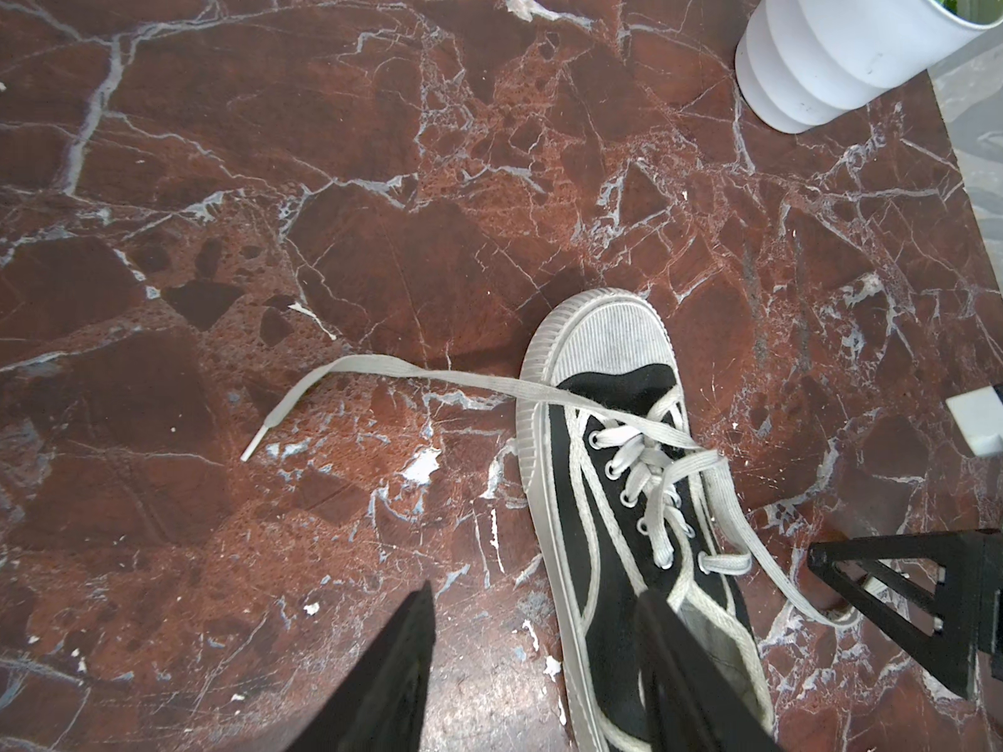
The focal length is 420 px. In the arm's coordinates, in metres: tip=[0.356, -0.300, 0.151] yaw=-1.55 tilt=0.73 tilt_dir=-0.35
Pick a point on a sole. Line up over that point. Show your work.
Sole: at (563, 317)
Spot straight below the gripper: (448, 531)
Offset right in the image ≈ 0.052 m
Offset up in the image ≈ 0.104 m
Image right, in the arm's axes = (cos(yaw), sin(yaw)) = (cos(-1.55), sin(-1.55)) = (0.021, -1.000)
Image up, in the arm's axes = (-sin(yaw), cos(yaw)) = (1.000, 0.021)
Move = offset right × image right + offset up × image up = 0.052 × (0.021, -1.000) + 0.104 × (1.000, 0.021) = (0.105, -0.050) m
Target = tip + move = (0.356, -0.300) + (0.105, -0.050) = (0.461, -0.350) m
Distance to move = √(0.105² + (-0.050)²) = 0.116 m
Lined up before moving (within 0.02 m)? 0.116 ≥ 0.02, so no
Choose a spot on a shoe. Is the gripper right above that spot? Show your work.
Shoe: at (630, 492)
Spot straight below the gripper: (448, 531)
Offset right in the image ≈ 0.077 m
Offset up in the image ≈ 0.020 m
Image right, in the arm's axes = (cos(yaw), sin(yaw)) = (cos(-1.55), sin(-1.55)) = (0.021, -1.000)
Image up, in the arm's axes = (-sin(yaw), cos(yaw)) = (1.000, 0.021)
Move = offset right × image right + offset up × image up = 0.077 × (0.021, -1.000) + 0.020 × (1.000, 0.021) = (0.022, -0.077) m
Target = tip + move = (0.356, -0.300) + (0.022, -0.077) = (0.378, -0.377) m
Distance to move = √(0.022² + (-0.077)²) = 0.080 m
Lined up (within 0.02 m)? 0.080 ≥ 0.02, so no
